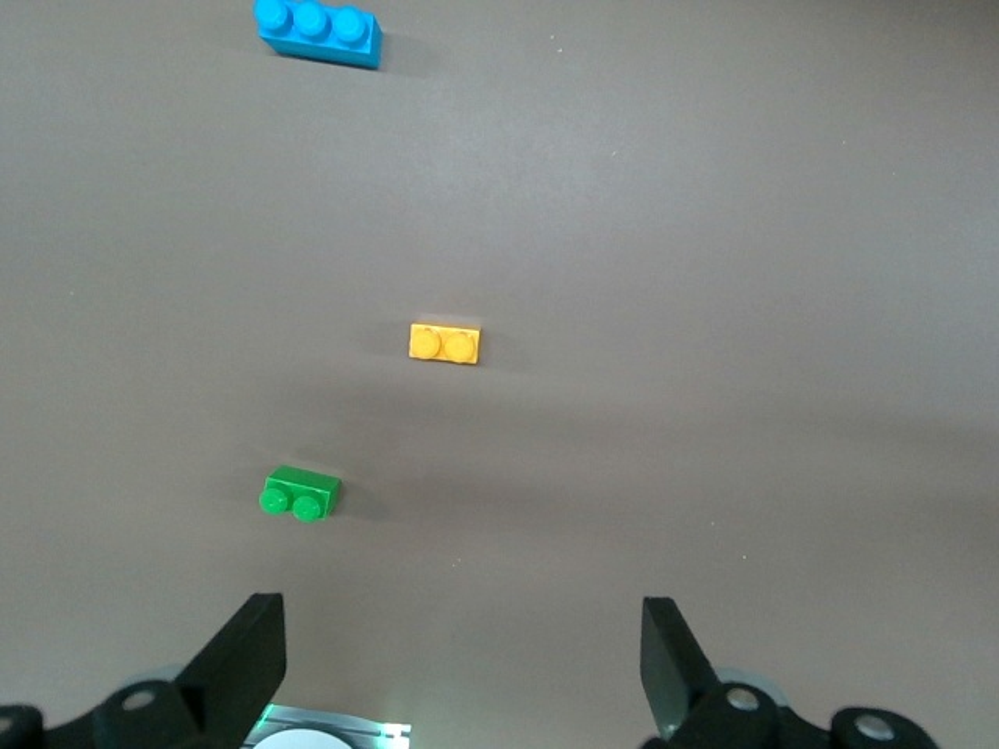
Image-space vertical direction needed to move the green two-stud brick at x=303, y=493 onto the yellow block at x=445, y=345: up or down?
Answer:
Up.
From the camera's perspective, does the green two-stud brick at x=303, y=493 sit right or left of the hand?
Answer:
Left.
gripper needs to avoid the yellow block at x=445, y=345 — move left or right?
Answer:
Right.
